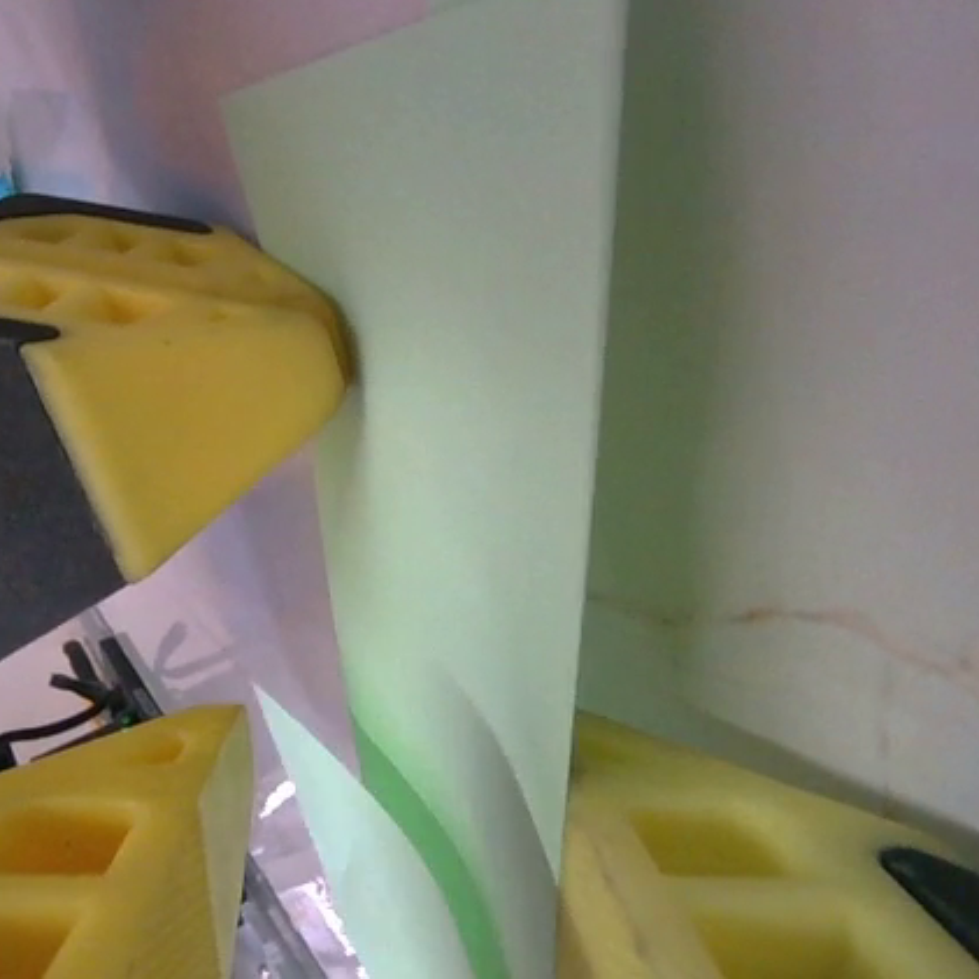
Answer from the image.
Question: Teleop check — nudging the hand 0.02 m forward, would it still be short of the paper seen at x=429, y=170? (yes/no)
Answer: yes

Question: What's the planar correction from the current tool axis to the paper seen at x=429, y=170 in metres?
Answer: 0.005 to the right; 0.051 up

